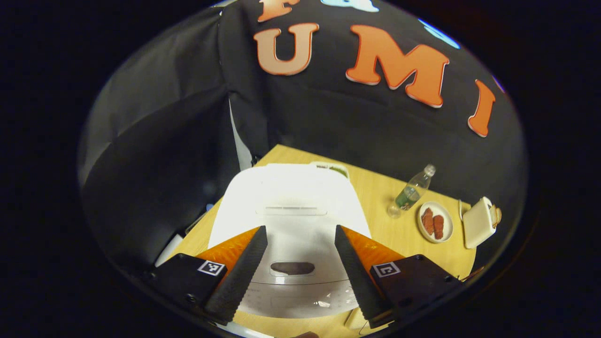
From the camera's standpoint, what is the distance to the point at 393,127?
0.443 metres

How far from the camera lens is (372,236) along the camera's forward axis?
1.183 ft

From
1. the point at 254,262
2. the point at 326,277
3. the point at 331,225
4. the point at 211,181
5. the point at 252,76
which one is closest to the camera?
the point at 254,262

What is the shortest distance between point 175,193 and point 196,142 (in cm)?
33.2

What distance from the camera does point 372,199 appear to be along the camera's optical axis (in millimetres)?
472

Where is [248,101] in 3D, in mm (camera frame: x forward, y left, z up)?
(724, 299, 469)

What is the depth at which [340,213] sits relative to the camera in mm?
244

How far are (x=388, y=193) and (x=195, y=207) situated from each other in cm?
107.6

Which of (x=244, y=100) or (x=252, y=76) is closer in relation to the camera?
(x=252, y=76)

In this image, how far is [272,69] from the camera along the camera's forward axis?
502mm

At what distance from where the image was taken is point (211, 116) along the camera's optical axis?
0.658 m

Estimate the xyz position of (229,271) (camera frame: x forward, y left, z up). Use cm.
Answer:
(6.7, 4.4, -6.9)

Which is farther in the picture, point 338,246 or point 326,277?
point 326,277

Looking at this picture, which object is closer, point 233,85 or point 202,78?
point 202,78

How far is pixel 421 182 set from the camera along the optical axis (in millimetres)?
282

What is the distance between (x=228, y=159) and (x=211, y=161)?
0.621 feet

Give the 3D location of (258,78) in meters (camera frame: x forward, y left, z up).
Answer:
(0.593, 0.218, 0.546)

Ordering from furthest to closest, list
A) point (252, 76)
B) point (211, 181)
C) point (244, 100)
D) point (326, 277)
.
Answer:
point (211, 181)
point (244, 100)
point (252, 76)
point (326, 277)

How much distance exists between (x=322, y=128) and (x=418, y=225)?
56.9 centimetres

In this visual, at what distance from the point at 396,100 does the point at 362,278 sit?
539 mm

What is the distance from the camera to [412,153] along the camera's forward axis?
471mm

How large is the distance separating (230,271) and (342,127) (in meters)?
0.596

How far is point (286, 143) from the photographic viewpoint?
0.771 metres
